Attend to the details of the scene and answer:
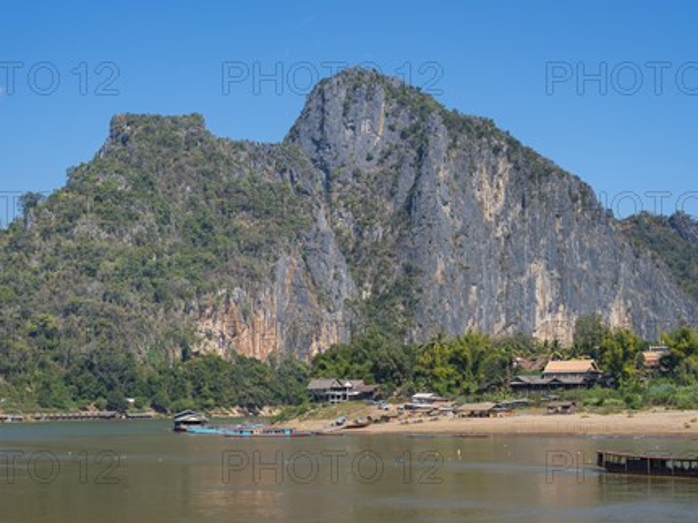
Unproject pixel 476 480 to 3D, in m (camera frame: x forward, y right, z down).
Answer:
(59.65, 6.53, 11.16)

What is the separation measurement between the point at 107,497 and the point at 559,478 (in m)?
22.4

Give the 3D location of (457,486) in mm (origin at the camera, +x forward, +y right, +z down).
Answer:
(57180, 5305, 11008)

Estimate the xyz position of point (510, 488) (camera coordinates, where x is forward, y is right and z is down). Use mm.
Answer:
(55831, 7738, 10839)

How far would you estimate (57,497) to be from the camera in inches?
2178

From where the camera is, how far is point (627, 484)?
55835 millimetres

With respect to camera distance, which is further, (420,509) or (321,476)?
(321,476)

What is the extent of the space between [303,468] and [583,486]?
61.4 feet

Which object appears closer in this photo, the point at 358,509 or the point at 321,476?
the point at 358,509

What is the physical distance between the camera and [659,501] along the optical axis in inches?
1990

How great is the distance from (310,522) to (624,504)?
13.6 meters

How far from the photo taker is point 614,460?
61.8 meters

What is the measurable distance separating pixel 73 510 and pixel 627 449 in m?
36.1

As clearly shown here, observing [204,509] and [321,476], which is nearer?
[204,509]

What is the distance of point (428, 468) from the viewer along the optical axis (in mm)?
65992

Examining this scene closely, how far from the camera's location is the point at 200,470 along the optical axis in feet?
229

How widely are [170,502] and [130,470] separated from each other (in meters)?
17.5

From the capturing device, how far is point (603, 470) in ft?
202

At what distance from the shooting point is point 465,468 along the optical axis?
65.5 m

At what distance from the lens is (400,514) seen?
4810cm

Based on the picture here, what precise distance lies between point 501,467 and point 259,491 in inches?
606
